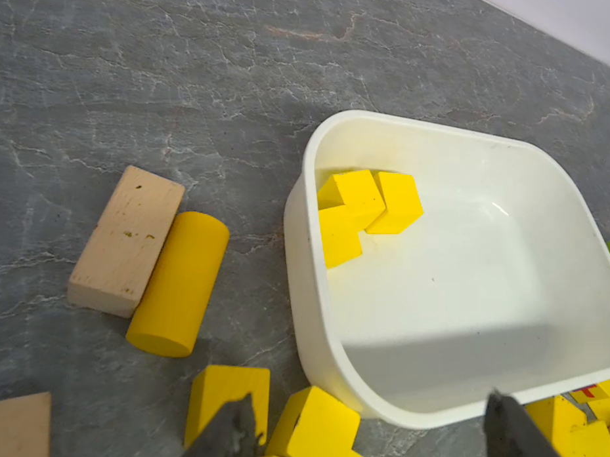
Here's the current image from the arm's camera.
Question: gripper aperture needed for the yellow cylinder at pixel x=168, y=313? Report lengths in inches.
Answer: 1.1

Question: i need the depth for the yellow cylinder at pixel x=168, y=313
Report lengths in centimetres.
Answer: 19.9

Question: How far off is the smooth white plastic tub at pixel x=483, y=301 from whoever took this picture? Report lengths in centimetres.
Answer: 33.5

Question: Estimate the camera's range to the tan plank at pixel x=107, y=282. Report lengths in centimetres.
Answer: 19.2

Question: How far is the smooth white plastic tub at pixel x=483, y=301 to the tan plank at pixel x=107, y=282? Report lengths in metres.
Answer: 0.253

